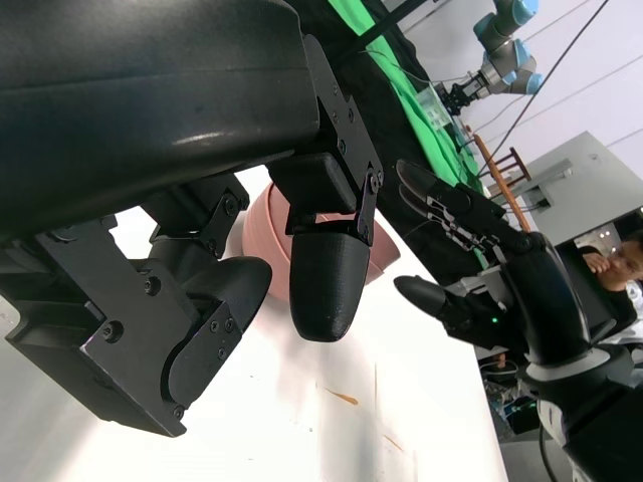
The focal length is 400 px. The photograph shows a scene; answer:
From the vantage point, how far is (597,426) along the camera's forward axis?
0.213 meters

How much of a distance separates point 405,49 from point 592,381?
3.943ft

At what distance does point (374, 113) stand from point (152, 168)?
91.2 cm

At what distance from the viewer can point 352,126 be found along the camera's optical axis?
13.3 cm

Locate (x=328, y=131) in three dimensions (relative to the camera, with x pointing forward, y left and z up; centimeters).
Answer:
(12.1, 0.0, 3.4)

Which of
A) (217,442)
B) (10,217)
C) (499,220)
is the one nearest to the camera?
(10,217)

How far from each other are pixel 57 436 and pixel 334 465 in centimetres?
20.2

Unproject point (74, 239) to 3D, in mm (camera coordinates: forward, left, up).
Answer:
(71, 45, 0)

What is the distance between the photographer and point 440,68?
1.893 meters

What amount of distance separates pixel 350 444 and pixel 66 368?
0.303m

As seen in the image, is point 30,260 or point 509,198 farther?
point 509,198

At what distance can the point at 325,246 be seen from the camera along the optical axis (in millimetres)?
136

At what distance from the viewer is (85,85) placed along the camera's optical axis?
0.057 metres

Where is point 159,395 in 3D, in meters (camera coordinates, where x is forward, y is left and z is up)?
(0.089, 0.038, -0.035)

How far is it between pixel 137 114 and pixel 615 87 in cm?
249.7

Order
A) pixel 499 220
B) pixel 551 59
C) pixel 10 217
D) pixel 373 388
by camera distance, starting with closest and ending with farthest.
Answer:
pixel 10 217 → pixel 499 220 → pixel 373 388 → pixel 551 59

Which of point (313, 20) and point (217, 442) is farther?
point (313, 20)

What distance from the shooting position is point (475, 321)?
29.8cm

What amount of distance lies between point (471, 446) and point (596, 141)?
1537 millimetres

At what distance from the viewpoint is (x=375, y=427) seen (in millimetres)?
378

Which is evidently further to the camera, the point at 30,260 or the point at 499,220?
the point at 499,220

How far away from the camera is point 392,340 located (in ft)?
1.636

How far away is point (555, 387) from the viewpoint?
0.249 meters
